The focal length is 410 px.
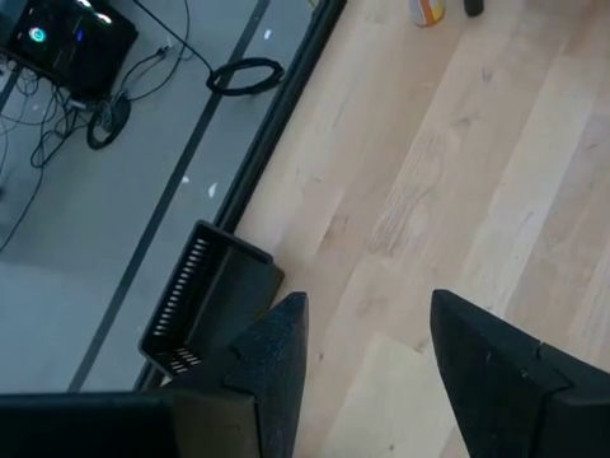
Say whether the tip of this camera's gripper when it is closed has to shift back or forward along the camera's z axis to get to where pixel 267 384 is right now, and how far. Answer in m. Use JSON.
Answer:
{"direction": "back", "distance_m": 0.043}

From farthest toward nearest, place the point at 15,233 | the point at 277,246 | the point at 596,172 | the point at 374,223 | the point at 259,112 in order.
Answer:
the point at 15,233 > the point at 259,112 > the point at 277,246 > the point at 374,223 > the point at 596,172

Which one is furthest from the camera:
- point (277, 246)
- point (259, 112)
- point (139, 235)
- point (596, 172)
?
point (139, 235)

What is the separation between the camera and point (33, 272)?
7.056ft

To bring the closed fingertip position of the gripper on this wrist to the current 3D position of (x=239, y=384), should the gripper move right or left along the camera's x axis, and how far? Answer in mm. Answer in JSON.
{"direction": "left", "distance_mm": 26}

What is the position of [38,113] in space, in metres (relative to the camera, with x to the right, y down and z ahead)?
(-1.542, -0.668, 2.466)

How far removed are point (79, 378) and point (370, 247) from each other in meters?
1.83

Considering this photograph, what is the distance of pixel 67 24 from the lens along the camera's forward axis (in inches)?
80.33

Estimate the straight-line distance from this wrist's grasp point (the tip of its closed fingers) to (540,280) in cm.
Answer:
27.8

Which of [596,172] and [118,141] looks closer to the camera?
[596,172]

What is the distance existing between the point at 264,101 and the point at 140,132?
717 millimetres

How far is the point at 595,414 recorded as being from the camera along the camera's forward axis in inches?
1.85

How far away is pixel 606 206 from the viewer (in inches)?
12.31

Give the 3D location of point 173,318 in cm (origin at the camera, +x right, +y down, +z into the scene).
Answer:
(-14.5, 9.9, 46.2)

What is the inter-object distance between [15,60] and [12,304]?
1196 mm

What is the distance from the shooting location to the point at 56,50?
203.7 centimetres

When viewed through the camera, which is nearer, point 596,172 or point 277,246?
point 596,172

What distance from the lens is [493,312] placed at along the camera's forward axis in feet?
1.09

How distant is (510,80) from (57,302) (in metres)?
2.17

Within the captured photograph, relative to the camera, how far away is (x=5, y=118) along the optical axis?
8.037 ft

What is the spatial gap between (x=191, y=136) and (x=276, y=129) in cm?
144.7

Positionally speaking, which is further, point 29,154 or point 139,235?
point 29,154

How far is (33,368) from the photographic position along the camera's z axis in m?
1.96

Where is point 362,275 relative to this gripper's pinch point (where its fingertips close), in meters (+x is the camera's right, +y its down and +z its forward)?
(0.040, 0.025, 0.290)

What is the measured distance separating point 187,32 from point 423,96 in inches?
76.63

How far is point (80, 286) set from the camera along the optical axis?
76.50 inches

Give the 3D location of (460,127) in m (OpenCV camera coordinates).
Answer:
(0.150, -0.097, 0.389)
